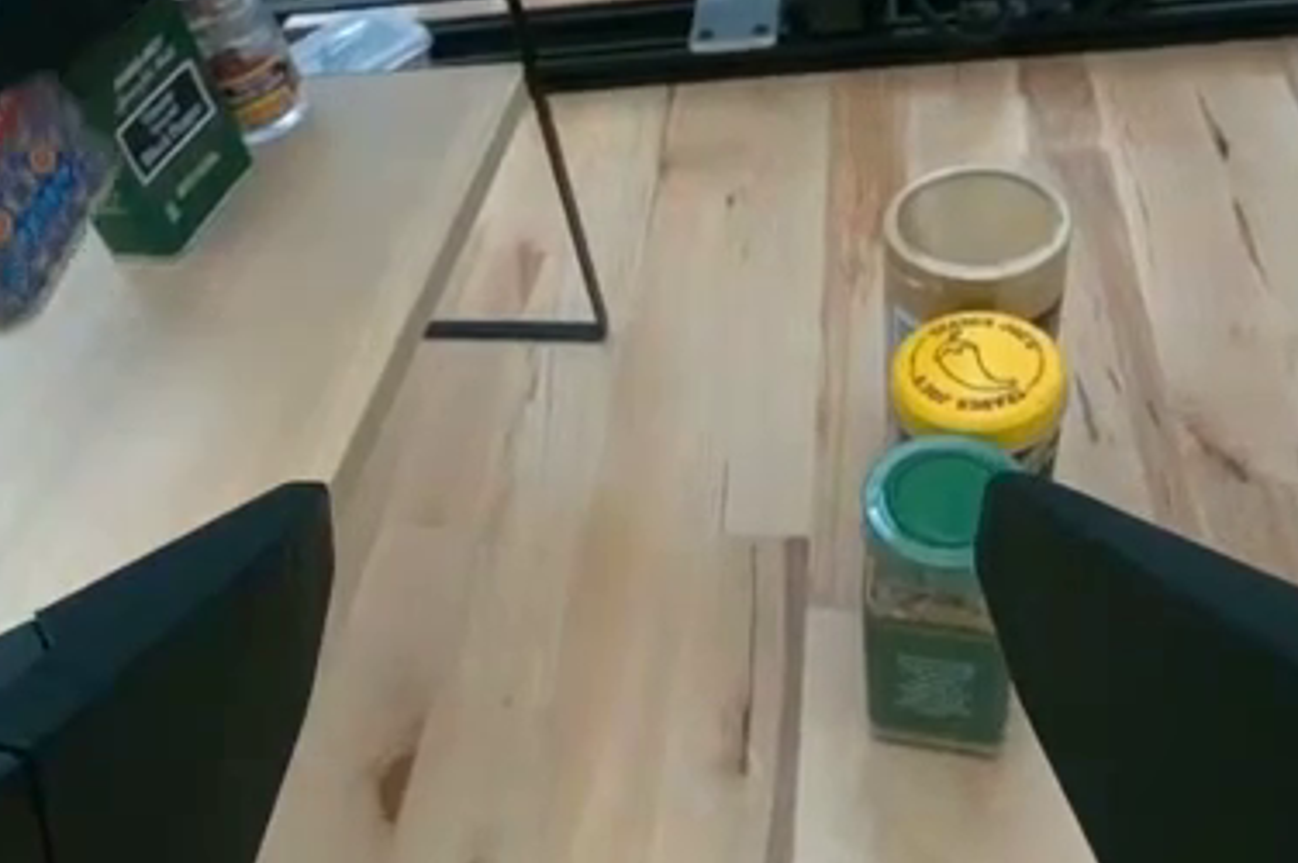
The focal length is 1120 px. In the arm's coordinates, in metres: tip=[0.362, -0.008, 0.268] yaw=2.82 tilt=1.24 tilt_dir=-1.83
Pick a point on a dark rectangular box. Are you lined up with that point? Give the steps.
Dark rectangular box: pixel (170, 122)
Spot straight below the gripper: below the image
Gap right in the image ≈ -0.159 m
Gap up in the image ≈ 0.264 m
Image right, in the arm's axes = (cos(yaw), sin(yaw)) = (cos(2.82), sin(2.82)) = (-0.949, 0.316)
Image up, in the arm's axes = (-sin(yaw), cos(yaw)) = (-0.316, -0.949)
Move = gap right × image right + gap up × image up = -0.159 × (-0.949, 0.316) + 0.264 × (-0.316, -0.949) = (0.067, -0.301) m
Target = tip + move = (0.362, -0.008) + (0.067, -0.301) = (0.429, -0.309) m
Length of the move = √(0.067² + (-0.301)²) = 0.308 m
Lined up (within 0.02 m)? 0.308 ≥ 0.02, so no
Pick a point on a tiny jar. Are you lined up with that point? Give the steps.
Tiny jar: pixel (243, 39)
Spot straight below the gripper: below the image
Gap right in the image ≈ -0.141 m
Gap up in the image ≈ 0.310 m
Image right, in the arm's axes = (cos(yaw), sin(yaw)) = (cos(2.82), sin(2.82)) = (-0.949, 0.316)
Image up, in the arm's axes = (-sin(yaw), cos(yaw)) = (-0.316, -0.949)
Move = gap right × image right + gap up × image up = -0.141 × (-0.949, 0.316) + 0.310 × (-0.316, -0.949) = (0.036, -0.339) m
Target = tip + move = (0.362, -0.008) + (0.036, -0.339) = (0.398, -0.347) m
Length of the move = √(0.036² + (-0.339)²) = 0.341 m
Lined up (within 0.02 m)? 0.341 ≥ 0.02, so no
